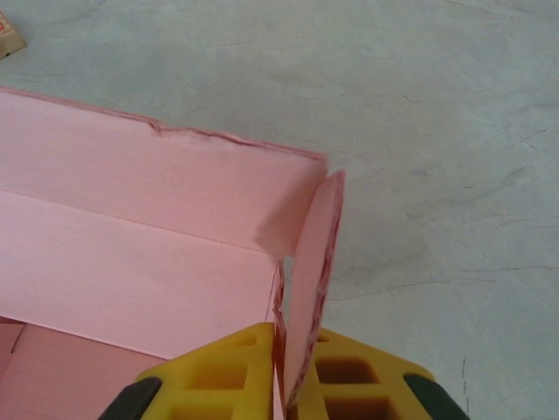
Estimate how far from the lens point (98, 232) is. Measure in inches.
4.8 inches
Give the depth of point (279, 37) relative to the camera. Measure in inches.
10.7 inches
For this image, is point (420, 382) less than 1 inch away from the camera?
no
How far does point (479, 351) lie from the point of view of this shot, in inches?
7.9 inches
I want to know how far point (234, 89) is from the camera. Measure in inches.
10.1 inches
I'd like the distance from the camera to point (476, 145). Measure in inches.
9.6 inches
